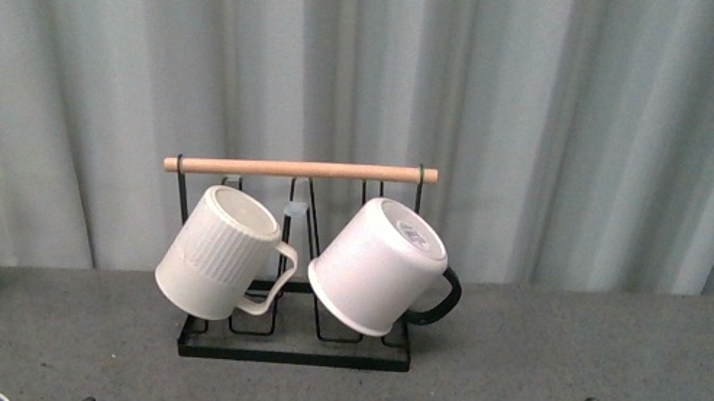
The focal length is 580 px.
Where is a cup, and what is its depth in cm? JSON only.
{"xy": [226, 241], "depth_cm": 48.0}
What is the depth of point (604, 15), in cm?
56.6
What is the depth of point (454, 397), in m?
0.52
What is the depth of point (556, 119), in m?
0.60
